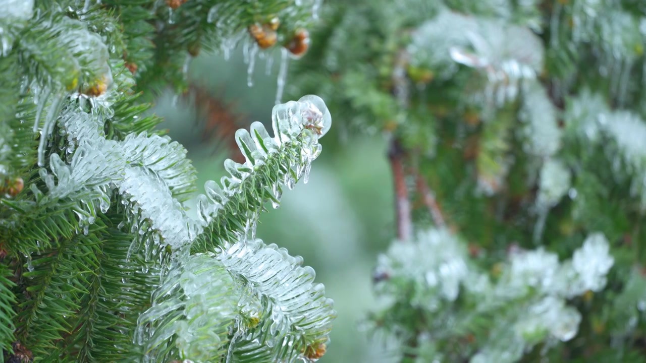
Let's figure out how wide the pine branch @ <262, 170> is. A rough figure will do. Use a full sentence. A gripper closing on the pine branch @ <262, 170> needs an opening of about 3 centimetres.
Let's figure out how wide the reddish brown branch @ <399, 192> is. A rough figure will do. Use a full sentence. A gripper closing on the reddish brown branch @ <399, 192> needs an opening of about 1 centimetre.
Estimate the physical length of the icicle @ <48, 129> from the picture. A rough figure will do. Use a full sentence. Along its longest axis, the icicle @ <48, 129> measures 3 centimetres.
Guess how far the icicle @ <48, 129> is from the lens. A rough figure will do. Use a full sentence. The photo places the icicle @ <48, 129> at a depth of 35 centimetres.
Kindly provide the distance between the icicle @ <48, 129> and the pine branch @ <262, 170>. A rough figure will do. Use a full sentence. The distance separating the icicle @ <48, 129> and the pine branch @ <262, 170> is roughly 8 centimetres.
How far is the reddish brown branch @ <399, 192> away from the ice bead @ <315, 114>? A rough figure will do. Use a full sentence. In the real scene, the reddish brown branch @ <399, 192> and the ice bead @ <315, 114> are separated by 35 centimetres, point to point.
